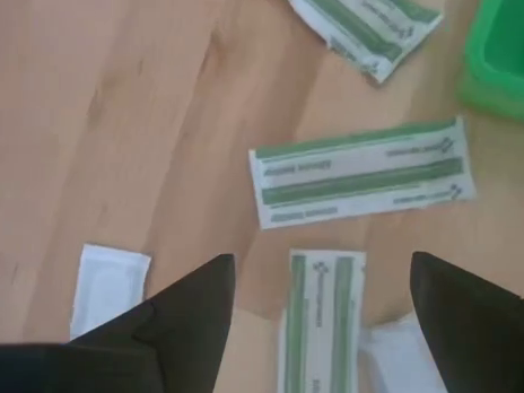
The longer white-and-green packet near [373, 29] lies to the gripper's right.
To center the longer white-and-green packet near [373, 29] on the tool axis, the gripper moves 2.3 cm to the right and 7.1 cm up.
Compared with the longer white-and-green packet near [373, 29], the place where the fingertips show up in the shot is lower.
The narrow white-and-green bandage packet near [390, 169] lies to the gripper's right.
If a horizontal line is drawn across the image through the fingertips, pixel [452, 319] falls below it.
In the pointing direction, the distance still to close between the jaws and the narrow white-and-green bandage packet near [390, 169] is 5.2 cm.
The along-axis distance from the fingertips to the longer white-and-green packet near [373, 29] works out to 7.3 cm.
